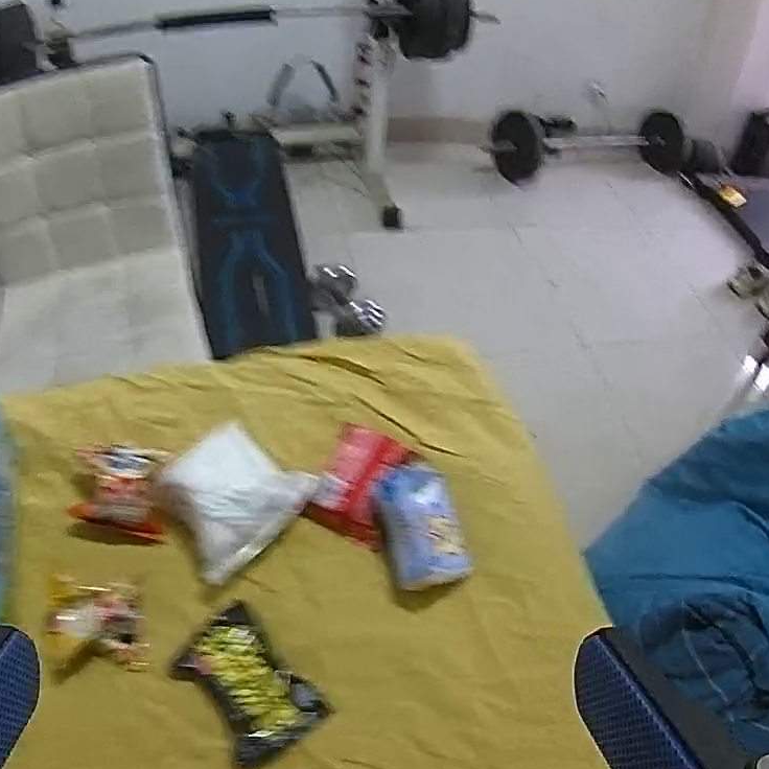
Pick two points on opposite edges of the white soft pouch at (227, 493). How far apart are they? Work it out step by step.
Physical size ≈ 10.9 cm
Edge pixels: (188, 450), (272, 541)
Size in the image = √((272 - 188)² + (541 - 450)²) = 124 px
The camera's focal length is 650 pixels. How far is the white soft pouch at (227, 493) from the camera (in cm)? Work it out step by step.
Depth = focal length · physical size / size in the image = 650 · 10.9 / 124 = 57.1 cm
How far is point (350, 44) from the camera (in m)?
1.959
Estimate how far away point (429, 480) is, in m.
0.559
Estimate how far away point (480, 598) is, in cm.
52.0
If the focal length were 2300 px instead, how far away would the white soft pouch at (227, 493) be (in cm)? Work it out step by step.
Depth = focal length · physical size / size in the image = 2300 · 10.9 / 124 = 202.2 cm
